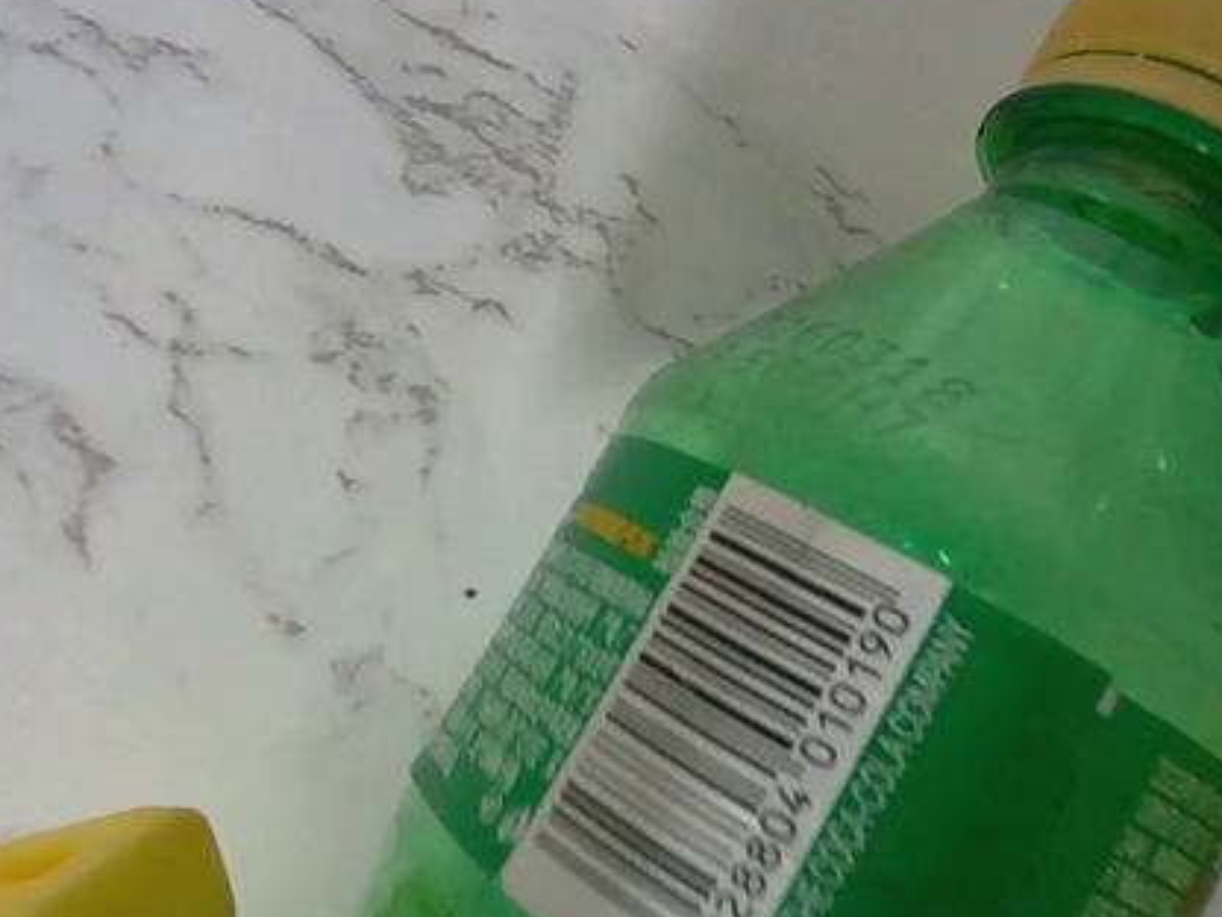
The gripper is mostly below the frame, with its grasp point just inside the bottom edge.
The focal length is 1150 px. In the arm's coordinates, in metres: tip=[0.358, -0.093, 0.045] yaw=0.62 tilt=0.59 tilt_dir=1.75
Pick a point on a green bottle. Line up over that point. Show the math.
Green bottle: pixel (853, 789)
Going straight down, the gripper lands at: (771, 876)
Offset right in the picture ≈ 0.000 m
Offset up in the picture ≈ 0.011 m
Picture right, in the arm's axes = (cos(yaw), sin(yaw)) = (cos(0.62), sin(0.62)) = (0.814, 0.581)
Picture up, in the arm's axes = (-sin(yaw), cos(yaw)) = (-0.581, 0.814)
Move = offset right * picture right + offset up * picture up = 0.000 * (0.814, 0.581) + 0.011 * (-0.581, 0.814) = (-0.006, 0.009) m
Target = tip + move = (0.358, -0.093) + (-0.006, 0.009) = (0.352, -0.084) m
Length of the move = sqrt((-0.006)^2 + 0.009^2) = 0.011 m
Lined up before the move (within 0.02 m)? 0.011 < 0.02, so yes
